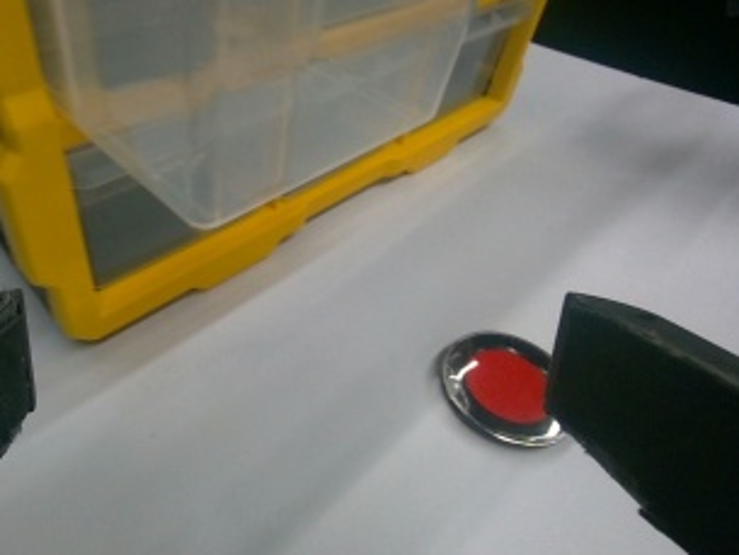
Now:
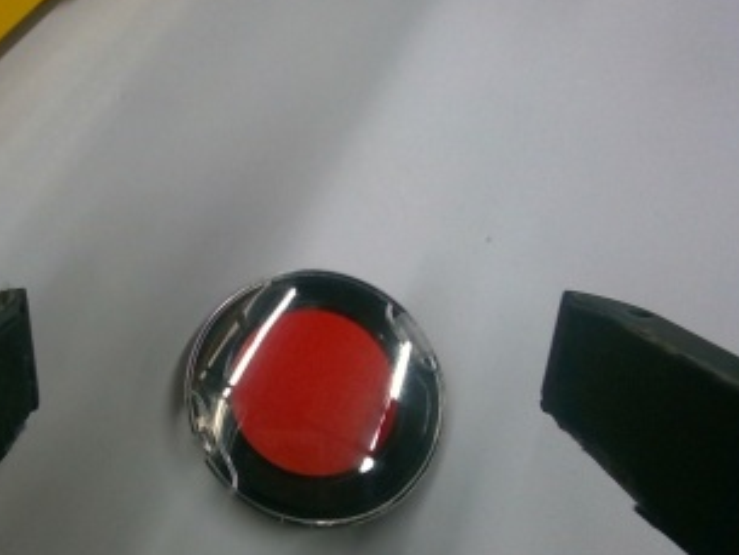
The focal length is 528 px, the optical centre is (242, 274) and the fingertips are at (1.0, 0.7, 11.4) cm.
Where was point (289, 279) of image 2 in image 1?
[498, 336]
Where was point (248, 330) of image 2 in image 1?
[477, 350]
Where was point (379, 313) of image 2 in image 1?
[544, 362]
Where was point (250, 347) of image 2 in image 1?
[477, 357]
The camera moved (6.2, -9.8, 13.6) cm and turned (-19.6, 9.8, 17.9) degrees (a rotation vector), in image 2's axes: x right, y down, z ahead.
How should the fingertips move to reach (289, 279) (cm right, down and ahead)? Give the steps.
In image 1: (498, 336)
Lens distortion: small
With the camera's turn undone = (498, 336) rotated by (19.6, -9.8, -17.9) degrees = (381, 90)
Parallax in y = 90 - 279 = -189 px
Pixels from centre = 90 - 274 = -184 px
Depth = (focal length · move down - pixels from centre · move ahead) / parallax = (528 · (-9.8) - (-184) · 13.6) / (-189) = (-5174.4 - (-2502.4)) / (-189) = -2672 / (-189) = 14.1 cm
Right of the camera = (x - centre x) · depth / focal length = (289 - 242) · 14.1 / 528 = 1.3 cm
Down from the camera = (y - centre y) · depth / focal length = (279 - 274) · 14.1 / 528 = 0.1 cm
Offset = (right, down, depth) - fingertips = (1.3, 0.1, 14.1) - (1.0, 0.7, 11.4) = (0.3, -0.6, 2.7) cm
Would the fingertips close on that exact spot? no
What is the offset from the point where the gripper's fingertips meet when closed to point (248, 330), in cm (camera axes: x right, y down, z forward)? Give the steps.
In image 1: (477, 350)
Lens distortion: small
With the camera's turn undone = (477, 350) rotated by (19.6, -9.8, -17.9) degrees = (365, 110)
Parallax in y = 110 - 330 = -220 px
Pixels from centre = 110 - 274 = -164 px
Depth = (focal length · move down - pixels from centre · move ahead) / parallax = (528 · (-9.8) - (-164) · 13.6) / (-220) = (-5174.4 - (-2230.4)) / (-220) = -2944 / (-220) = 13.4 cm
Right of the camera = (x - centre x) · depth / focal length = (248 - 242) · 13.4 / 528 = 0.2 cm
Down from the camera = (y - centre y) · depth / focal length = (330 - 274) · 13.4 / 528 = 1.4 cm
Offset = (right, down, depth) - fingertips = (0.2, 1.4, 13.4) - (1.0, 0.7, 11.4) = (-0.8, 0.7, 2.0) cm
Would the fingertips close on that exact spot? no
